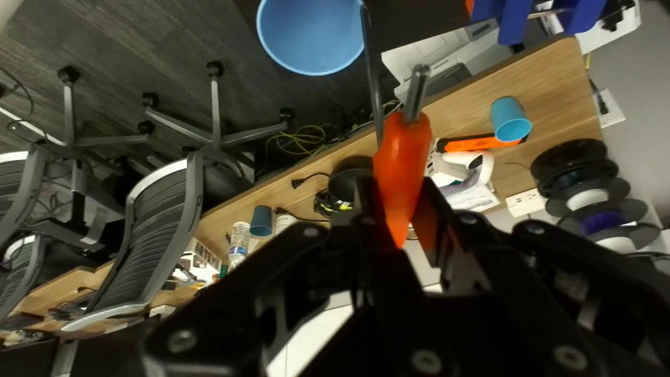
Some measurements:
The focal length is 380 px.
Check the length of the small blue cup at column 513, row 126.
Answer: Roughly 10.0 cm at its longest.
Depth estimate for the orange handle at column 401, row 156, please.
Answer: Roughly 13.8 cm.
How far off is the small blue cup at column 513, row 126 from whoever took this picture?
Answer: The camera is 85.1 cm from the small blue cup at column 513, row 126.
